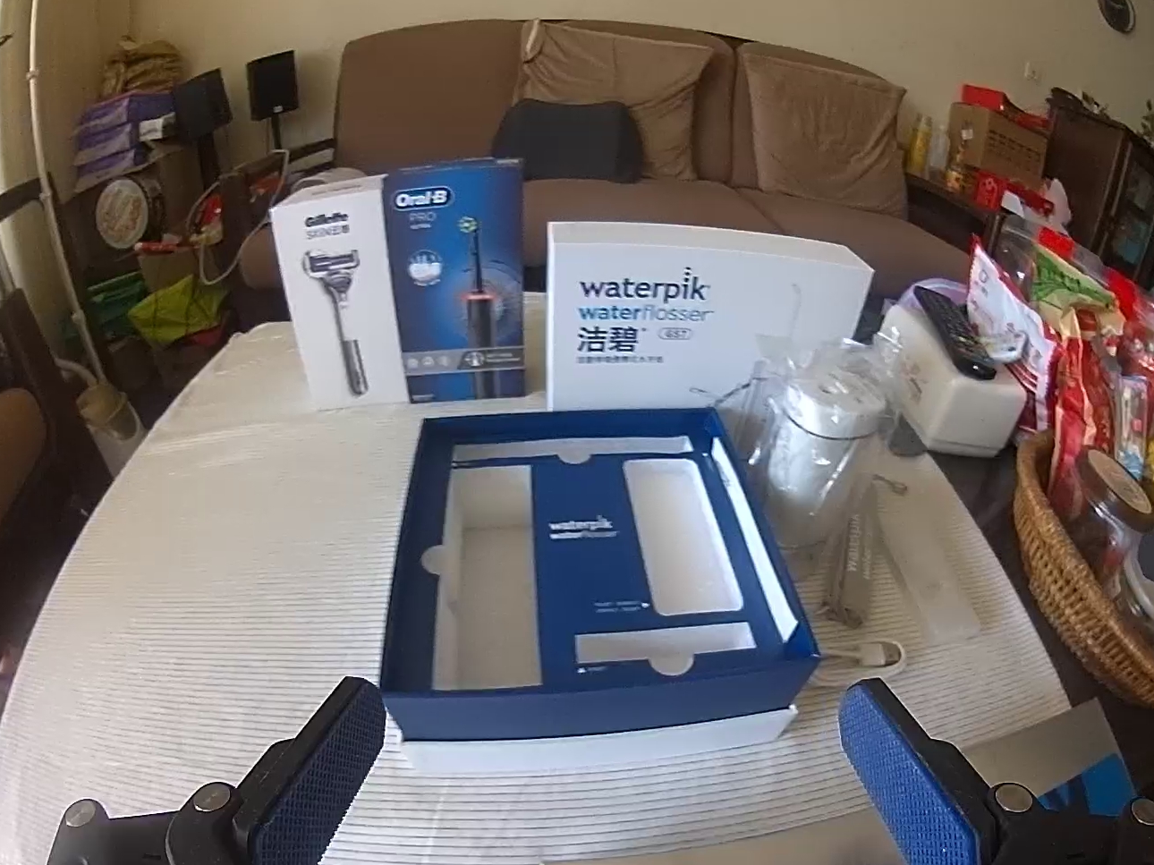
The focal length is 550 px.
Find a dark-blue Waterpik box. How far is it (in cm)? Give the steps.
Pixel: (592, 591)
Edges: (391, 595), (792, 584)
Size in the image = sqrt((792 - 391)^2 + (595 - 584)^2) = 401 px
Actual size: about 19.4 cm
Depth = focal length * actual size / size in the image = 550 * 19.4 / 401 = 26.6 cm
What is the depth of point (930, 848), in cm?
6.5
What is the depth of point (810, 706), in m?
0.303
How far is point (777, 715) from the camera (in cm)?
25.8
